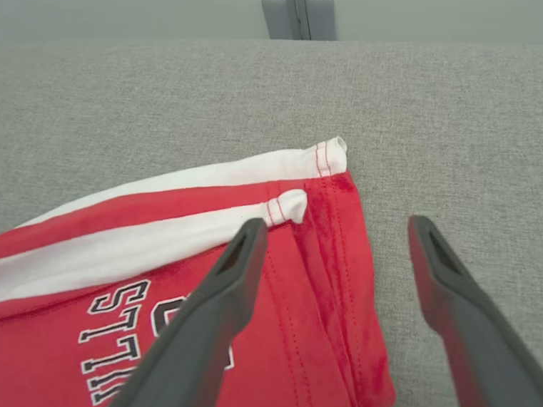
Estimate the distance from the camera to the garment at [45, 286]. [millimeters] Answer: around 176 mm
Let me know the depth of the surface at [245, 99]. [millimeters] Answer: around 240 mm
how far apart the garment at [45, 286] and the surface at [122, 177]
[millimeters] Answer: around 72 mm
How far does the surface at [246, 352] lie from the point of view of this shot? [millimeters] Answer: around 147 mm
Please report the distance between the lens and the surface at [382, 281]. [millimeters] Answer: around 161 mm
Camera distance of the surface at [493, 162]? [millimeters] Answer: around 180 mm
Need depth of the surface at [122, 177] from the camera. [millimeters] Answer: around 222 mm
